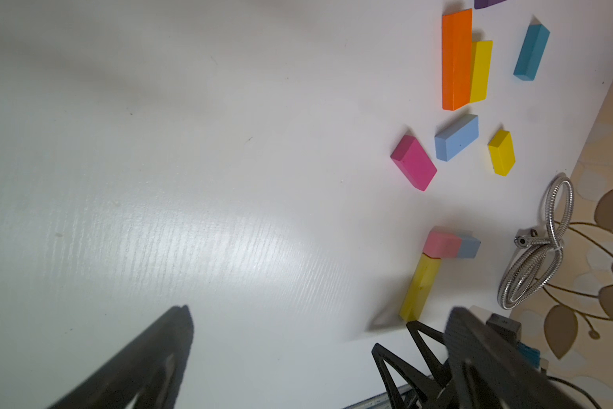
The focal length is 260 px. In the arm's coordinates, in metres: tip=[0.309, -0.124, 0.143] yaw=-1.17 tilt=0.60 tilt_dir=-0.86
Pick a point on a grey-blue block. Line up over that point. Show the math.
Grey-blue block: at (469, 247)
Where the gripper would land: (225, 198)
Gap right in the picture ≈ 0.330 m
Gap up in the picture ≈ -0.139 m
Picture right, in the arm's axes = (cos(yaw), sin(yaw)) = (cos(-1.17), sin(-1.17)) = (0.390, -0.921)
Picture up, in the arm's axes = (-sin(yaw), cos(yaw)) = (0.921, 0.390)
Move = gap right × picture right + gap up × picture up = 0.330 × (0.390, -0.921) + (-0.139) × (0.921, 0.390) = (0.001, -0.358) m
New position = tip + move = (0.309, -0.124) + (0.001, -0.358) = (0.310, -0.482) m
Length of the move = √(0.001² + (-0.358)²) = 0.358 m
Lined up to begin with (within 0.02 m)? 0.358 ≥ 0.02, so no
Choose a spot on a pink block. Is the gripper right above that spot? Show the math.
Pink block: at (443, 242)
Where the gripper would land: (225, 198)
Gap right in the picture ≈ 0.262 m
Gap up in the picture ≈ -0.110 m
Picture right, in the arm's axes = (cos(yaw), sin(yaw)) = (cos(-1.17), sin(-1.17)) = (0.390, -0.921)
Picture up, in the arm's axes = (-sin(yaw), cos(yaw)) = (0.921, 0.390)
Move = gap right × picture right + gap up × picture up = 0.262 × (0.390, -0.921) + (-0.110) × (0.921, 0.390) = (0.001, -0.284) m
New position = tip + move = (0.309, -0.124) + (0.001, -0.284) = (0.310, -0.408) m
Length of the move = √(0.001² + (-0.284)²) = 0.284 m
Lined up (within 0.02 m)? 0.284 ≥ 0.02, so no
